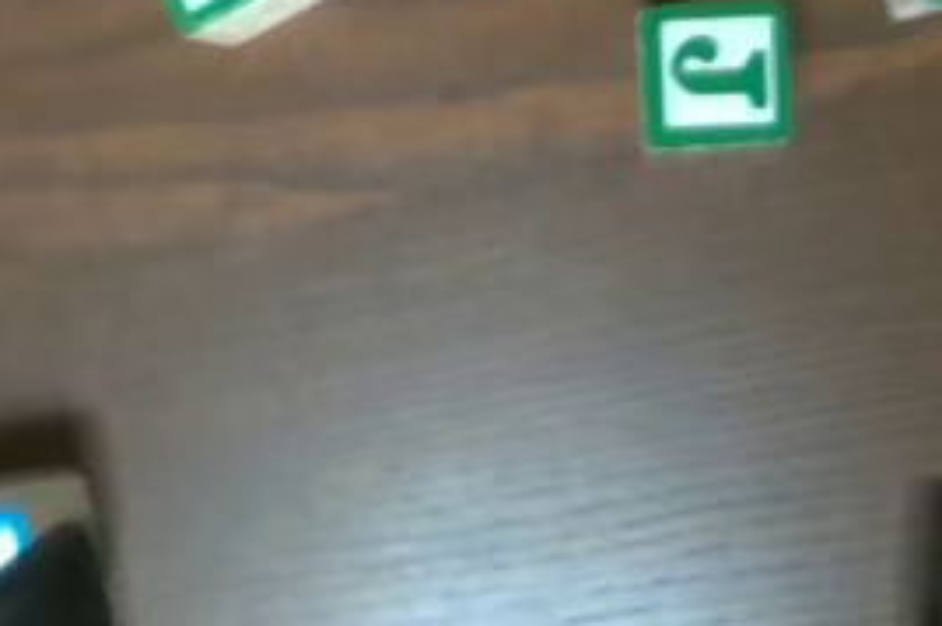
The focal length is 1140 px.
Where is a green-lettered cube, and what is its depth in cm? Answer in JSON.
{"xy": [716, 47], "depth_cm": 23.6}
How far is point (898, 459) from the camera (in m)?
0.263
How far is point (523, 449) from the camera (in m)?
0.276
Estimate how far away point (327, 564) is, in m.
0.284
